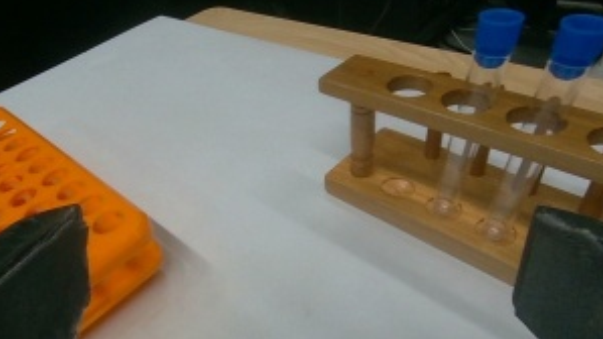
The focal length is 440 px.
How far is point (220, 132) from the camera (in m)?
0.375
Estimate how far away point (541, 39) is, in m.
1.659
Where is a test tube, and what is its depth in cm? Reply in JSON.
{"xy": [583, 31], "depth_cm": 15.5}
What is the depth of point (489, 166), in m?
0.269
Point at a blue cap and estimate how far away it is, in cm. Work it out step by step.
Location: (501, 21)
Edge pixels: (495, 66), (502, 8)
Apparent size = sqrt((502 - 495)^2 + (66 - 8)^2) = 58 px
Real size ≈ 2.3 cm
Depth = focal length * real size / apparent size = 440 * 2.3 / 58 = 17.4 cm
